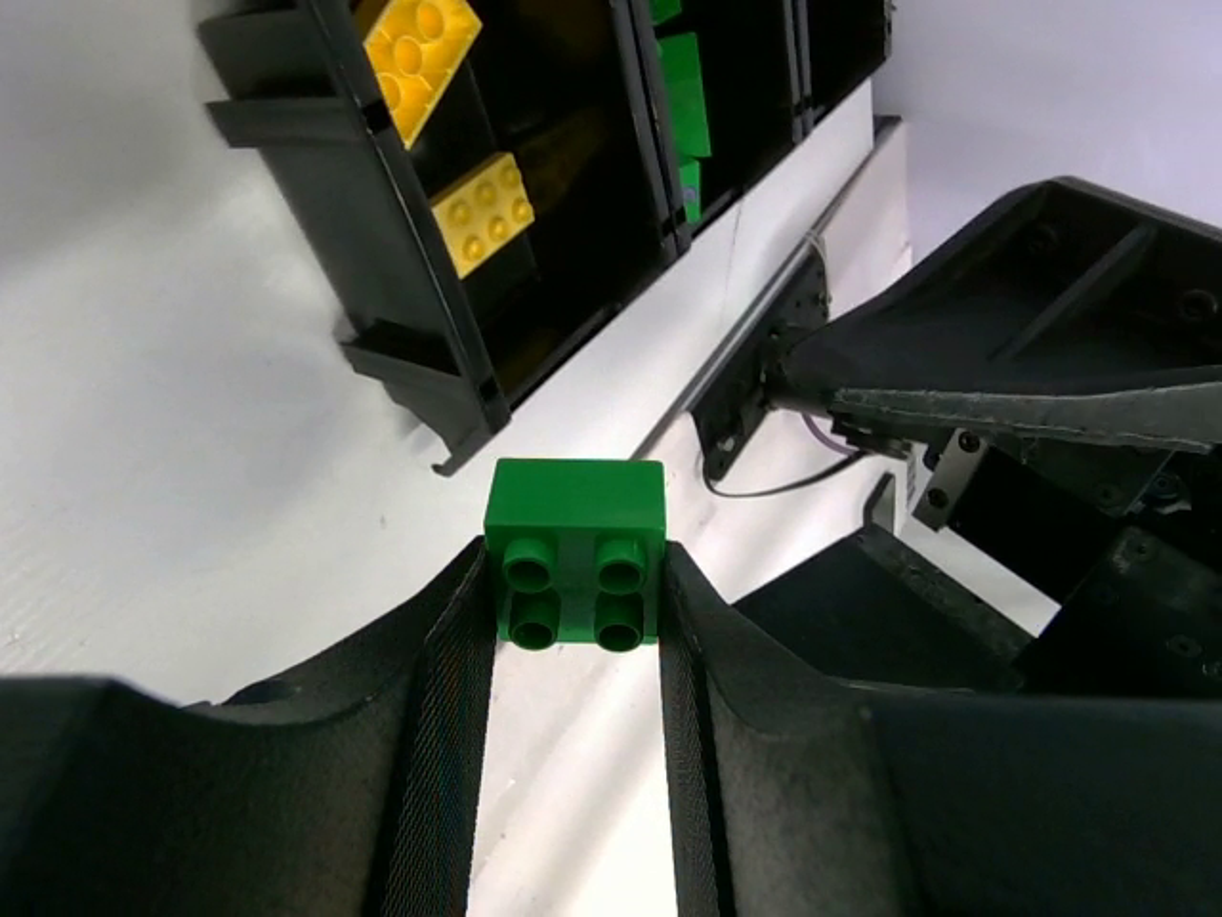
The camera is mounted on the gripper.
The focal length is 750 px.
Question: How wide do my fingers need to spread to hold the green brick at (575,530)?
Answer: Just about 3.0 cm.

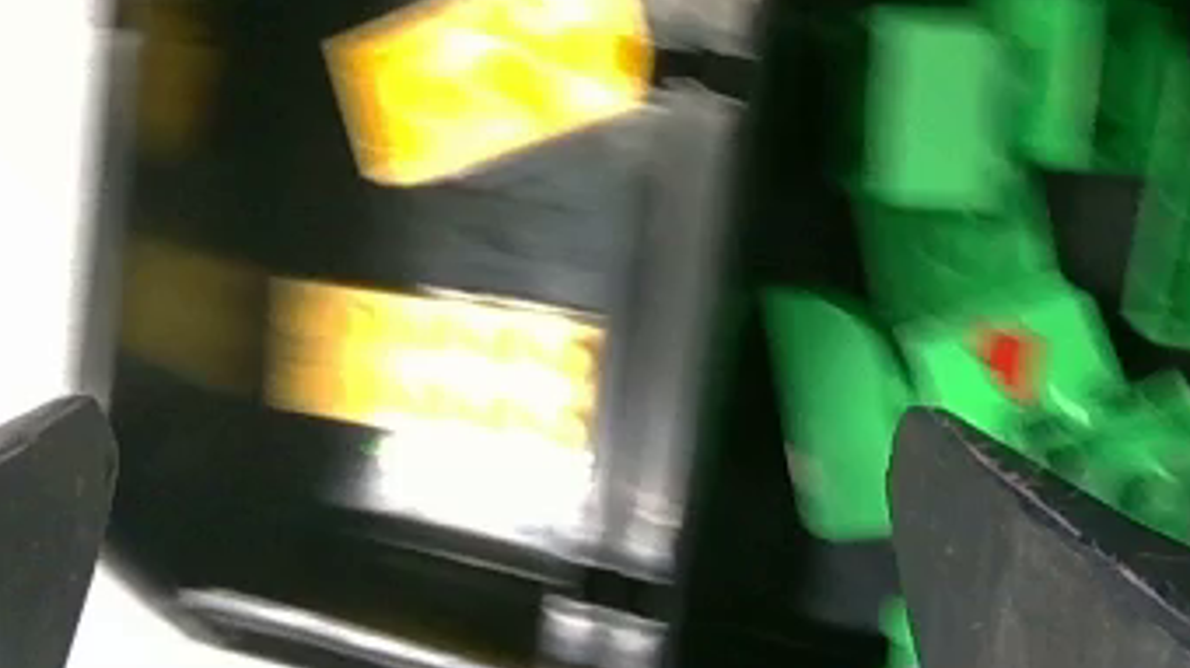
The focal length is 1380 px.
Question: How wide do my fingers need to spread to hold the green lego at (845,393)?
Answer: Just about 2.5 cm.

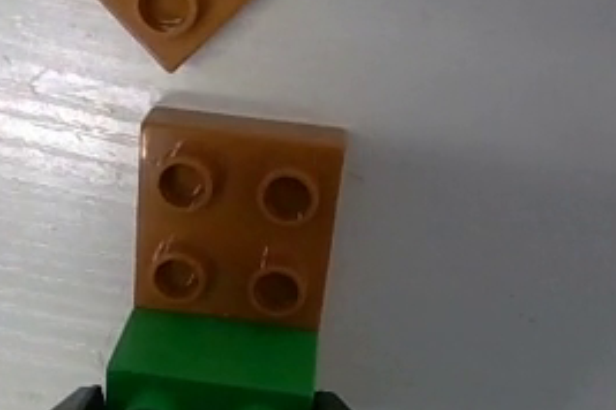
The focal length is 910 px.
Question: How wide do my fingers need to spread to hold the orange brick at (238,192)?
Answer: Just about 3.0 cm.

